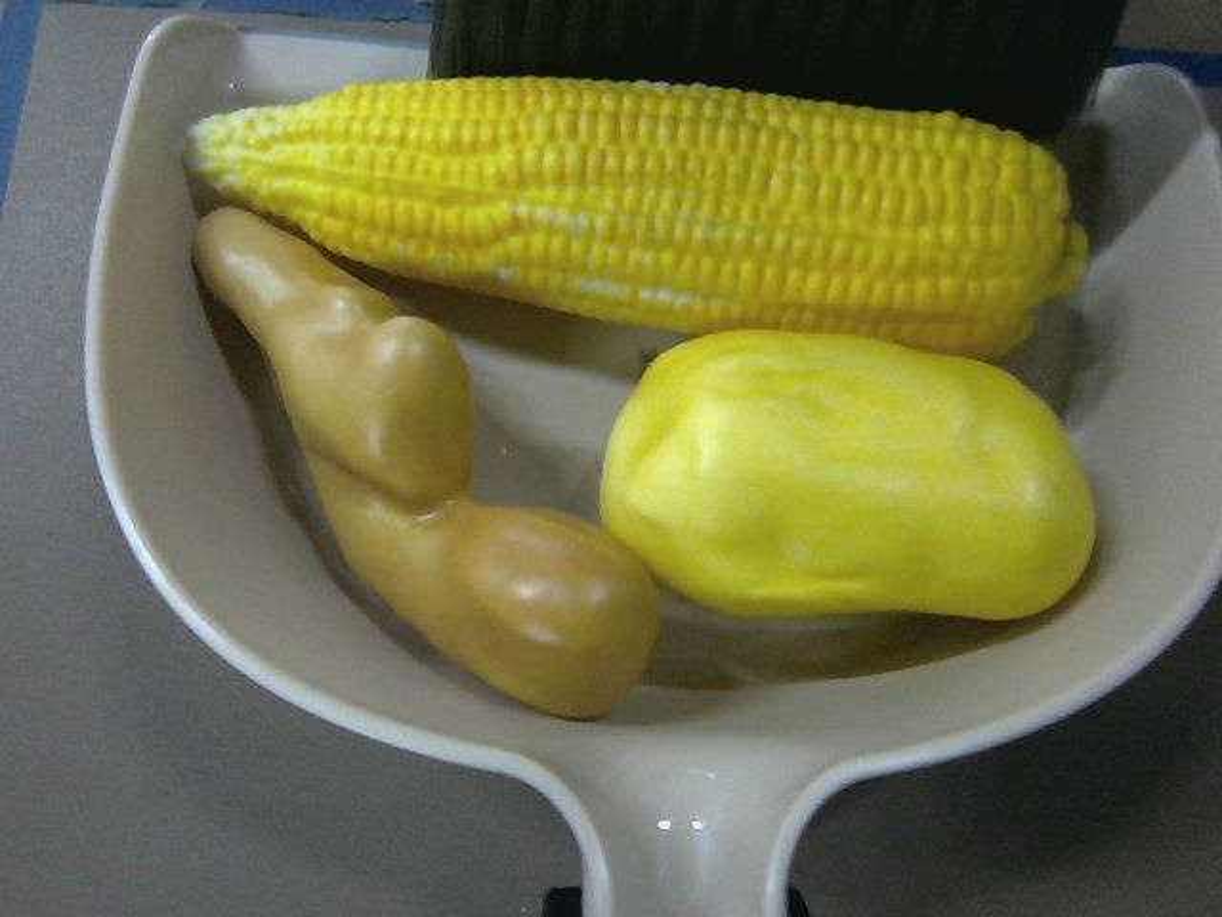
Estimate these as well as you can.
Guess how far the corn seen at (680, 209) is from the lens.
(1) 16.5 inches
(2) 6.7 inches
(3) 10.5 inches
2
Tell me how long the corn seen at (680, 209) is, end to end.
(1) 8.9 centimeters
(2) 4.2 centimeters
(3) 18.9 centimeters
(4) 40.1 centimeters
3
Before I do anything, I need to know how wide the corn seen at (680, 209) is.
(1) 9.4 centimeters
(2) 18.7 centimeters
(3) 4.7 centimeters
3
